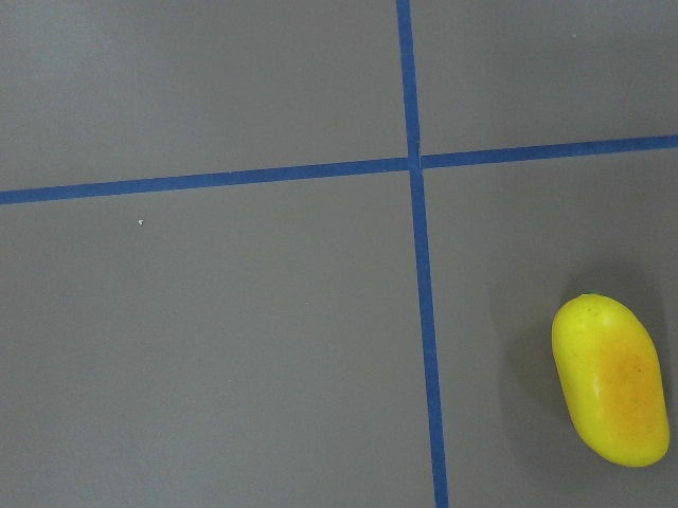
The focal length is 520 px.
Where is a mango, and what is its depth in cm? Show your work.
Pixel: (611, 379)
Endpoints: (588, 293), (635, 467)
Span in the image = √((635 - 588)² + (467 - 293)²) = 180 px
Actual span ≈ 11.5 cm
Distance from the camera = focal length × actual span / span in the image = 520 × 11.5 / 180 = 33.2 cm
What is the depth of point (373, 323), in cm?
38.1
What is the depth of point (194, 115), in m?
0.385
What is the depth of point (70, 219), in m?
0.386
